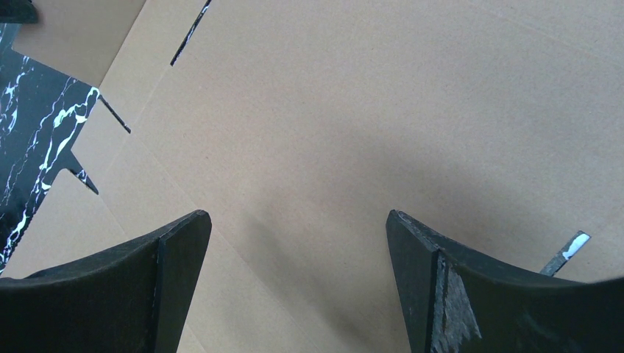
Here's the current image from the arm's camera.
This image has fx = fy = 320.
**Question:** What's the horizontal offset of the cardboard seen at (332, 113) from the tool tip in this view?
**Answer:** 1.9 cm right

**Question:** Sideways distance, fingertips to the thin dark slit seen at (102, 99)?
**Answer:** 16.9 cm left

**Question:** Checking: how far is the cardboard seen at (332, 113) from my camera right now?
**Answer:** 17.5 cm

**Question:** From the camera, how far is the thin dark slit seen at (102, 99)?
**Answer:** 26.9 cm

